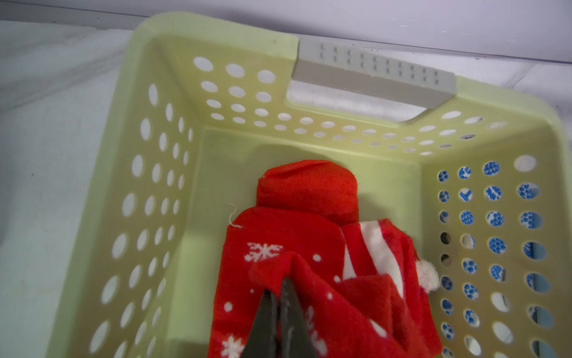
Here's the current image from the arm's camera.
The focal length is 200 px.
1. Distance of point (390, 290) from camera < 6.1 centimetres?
No
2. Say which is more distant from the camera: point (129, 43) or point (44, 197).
point (44, 197)
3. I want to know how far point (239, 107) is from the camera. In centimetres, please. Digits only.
12.4
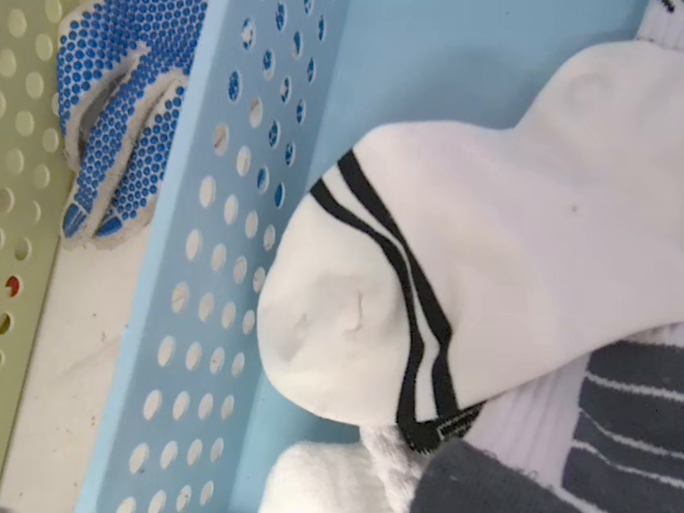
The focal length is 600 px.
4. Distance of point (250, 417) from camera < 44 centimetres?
Yes
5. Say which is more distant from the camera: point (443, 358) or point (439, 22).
point (439, 22)
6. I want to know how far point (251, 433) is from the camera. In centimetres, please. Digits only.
22.7
